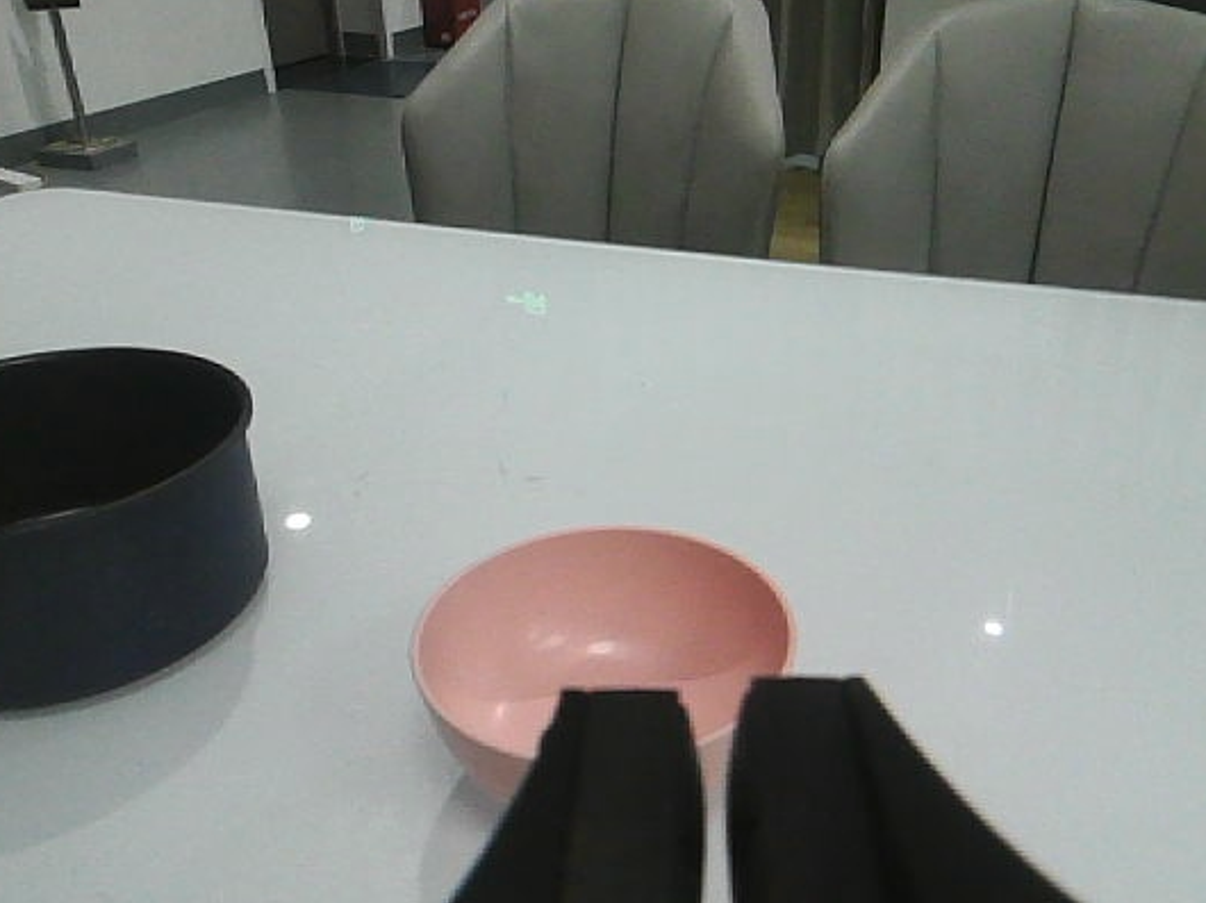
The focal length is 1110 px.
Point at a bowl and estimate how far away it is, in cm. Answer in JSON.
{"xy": [613, 608], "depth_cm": 45.3}
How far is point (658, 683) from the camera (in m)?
0.432
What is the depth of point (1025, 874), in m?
0.080
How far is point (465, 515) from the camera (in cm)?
57.0
